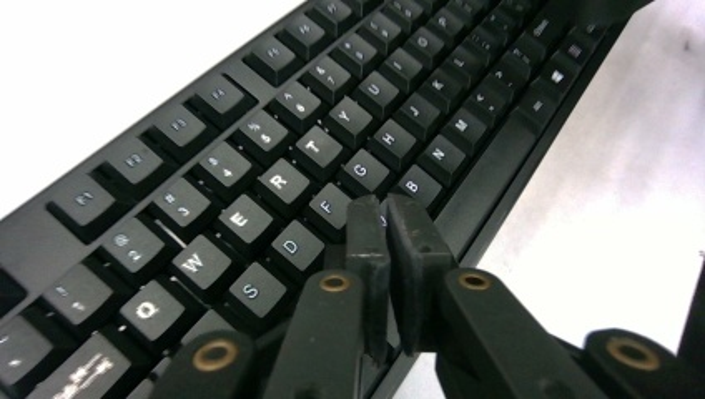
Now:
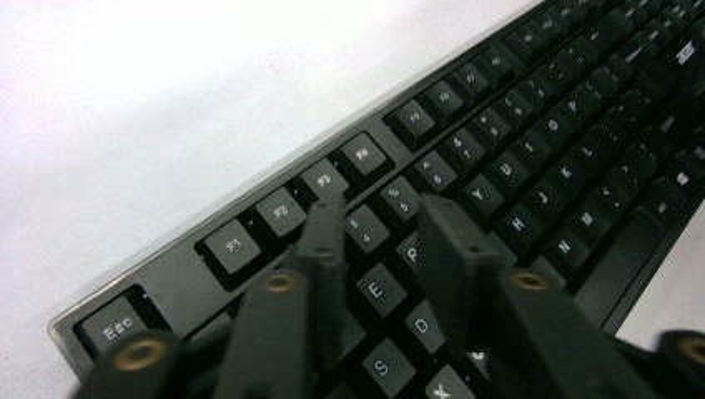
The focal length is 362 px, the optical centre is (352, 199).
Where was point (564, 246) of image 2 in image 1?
[438, 154]
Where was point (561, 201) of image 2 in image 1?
[433, 112]
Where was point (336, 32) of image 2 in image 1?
out of view
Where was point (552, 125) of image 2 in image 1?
[422, 42]
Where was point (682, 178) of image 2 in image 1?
[557, 76]
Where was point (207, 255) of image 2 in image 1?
[59, 213]
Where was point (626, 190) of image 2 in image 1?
[501, 94]
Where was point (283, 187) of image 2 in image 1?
[137, 138]
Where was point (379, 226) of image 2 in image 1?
[241, 160]
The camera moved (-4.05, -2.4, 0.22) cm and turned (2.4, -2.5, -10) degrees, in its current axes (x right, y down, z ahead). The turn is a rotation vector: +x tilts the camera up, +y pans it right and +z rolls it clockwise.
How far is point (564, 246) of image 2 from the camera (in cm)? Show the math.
Match in image 1: (438, 154)
Lens distortion: small
Corrected for the turn = (438, 154) rotated by (-2.4, 2.5, 10) degrees = (460, 186)
Parallax in x = 460 − 564 = -104 px
Pixels from centre = 460 − 352 = 108 px
Depth = (focal length × move right − pixels from centre × move ahead) ÷ parallax = (362 × (-4.05) − 108 × 0.22) ÷ (-104) = (-1466.1 − 23.76) ÷ (-104) = -1489.86 ÷ (-104) = 14.3 cm
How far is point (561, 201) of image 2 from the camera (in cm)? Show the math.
Match in image 1: (433, 112)
Lens distortion: small
Corrected for the turn = (433, 112) rotated by (-2.4, 2.5, 10) degrees = (462, 144)
Parallax in x = 462 − 561 = -99 px
Pixels from centre = 462 − 352 = 110 px
Depth = (focal length × move right − pixels from centre × move ahead) ÷ parallax = (362 × (-4.05) − 110 × 0.22) ÷ (-99) = (-1466.1 − 24.2) ÷ (-99) = -1490.3 ÷ (-99) = 15.1 cm
